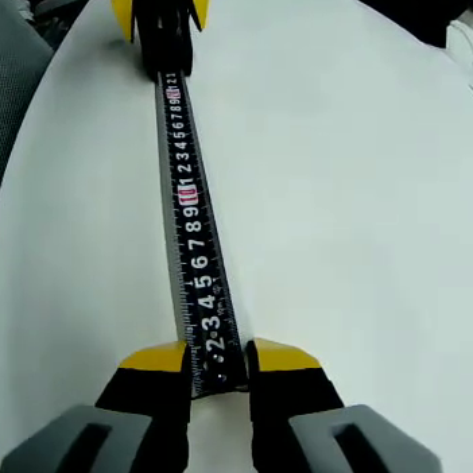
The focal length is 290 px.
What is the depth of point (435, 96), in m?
0.244
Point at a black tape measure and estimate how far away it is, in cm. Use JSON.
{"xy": [198, 280], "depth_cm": 13.3}
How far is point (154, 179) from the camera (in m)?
0.181
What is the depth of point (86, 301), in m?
0.141
